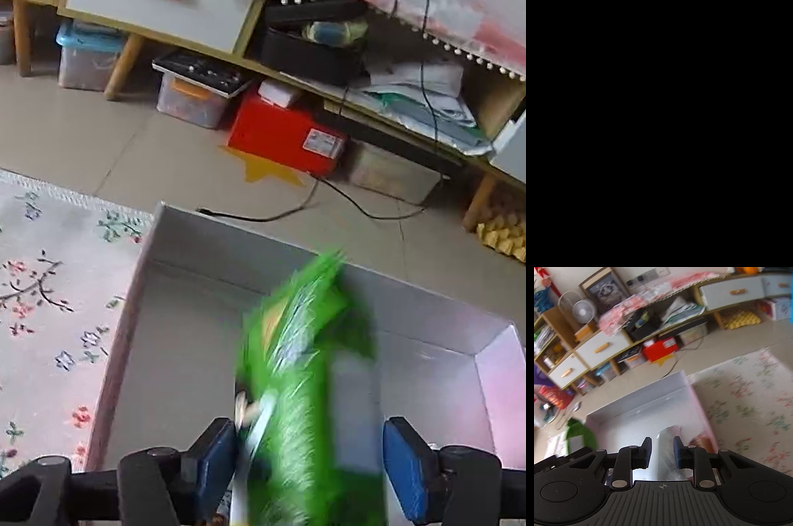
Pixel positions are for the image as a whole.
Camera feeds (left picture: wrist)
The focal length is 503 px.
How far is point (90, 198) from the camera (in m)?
0.289
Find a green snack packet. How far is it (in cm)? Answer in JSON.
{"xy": [308, 414], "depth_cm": 12.7}
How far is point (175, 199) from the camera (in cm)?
81.0
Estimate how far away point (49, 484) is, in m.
0.081
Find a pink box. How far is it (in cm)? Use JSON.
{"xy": [511, 387], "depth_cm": 31.0}
